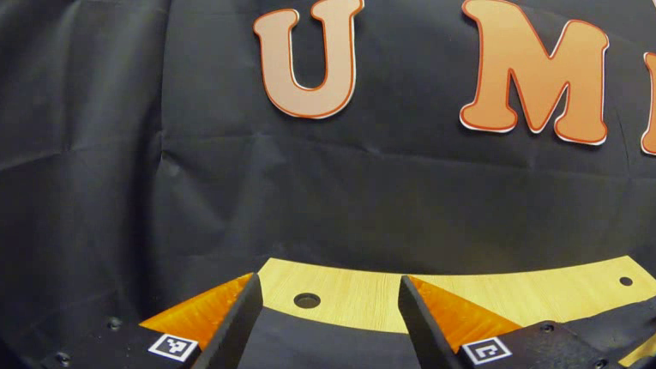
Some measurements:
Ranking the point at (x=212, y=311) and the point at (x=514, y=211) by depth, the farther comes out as the point at (x=514, y=211).
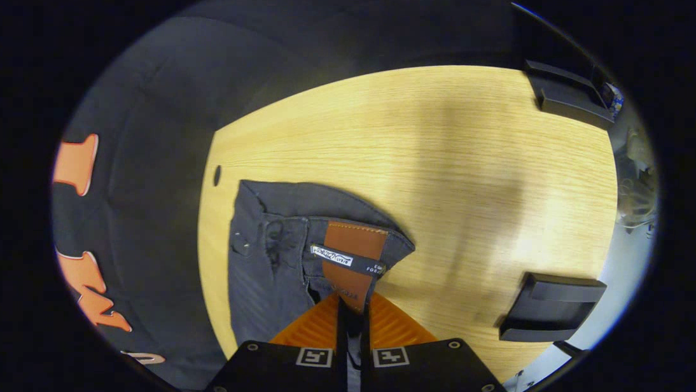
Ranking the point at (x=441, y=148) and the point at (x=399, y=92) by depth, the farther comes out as the point at (x=399, y=92).
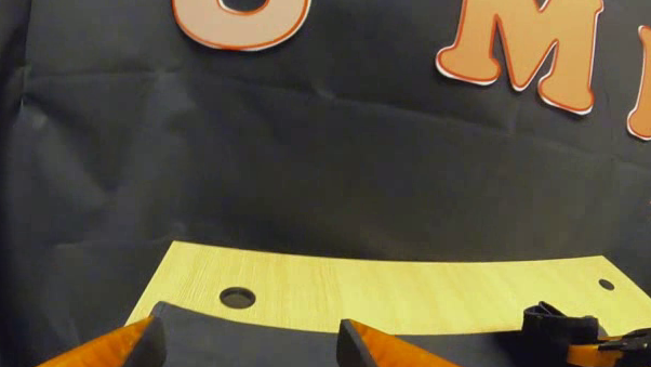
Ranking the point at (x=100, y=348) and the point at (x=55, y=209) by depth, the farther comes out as the point at (x=55, y=209).
